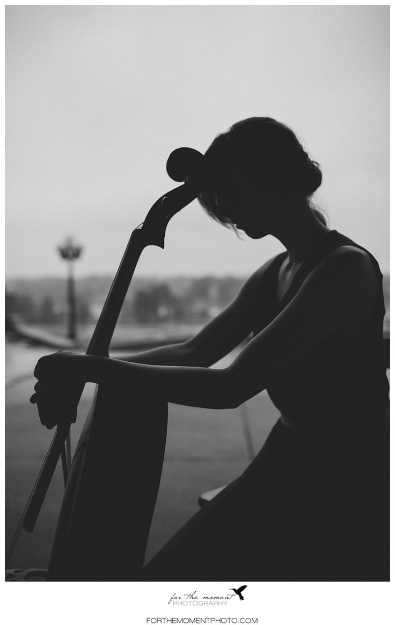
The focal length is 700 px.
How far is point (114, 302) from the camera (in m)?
1.30
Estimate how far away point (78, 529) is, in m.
1.21
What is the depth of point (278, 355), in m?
1.17
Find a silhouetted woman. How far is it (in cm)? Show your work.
Position in the image: (298, 373)
Edge pixels: (264, 117), (289, 580)
Size in pixels = √((289 - 264)² + (580 - 117)²) = 464 px
Real size ≈ 85.0 cm
Depth = focal length · real size / size in pixels = 700 · 85.0 / 464 = 128.2 cm
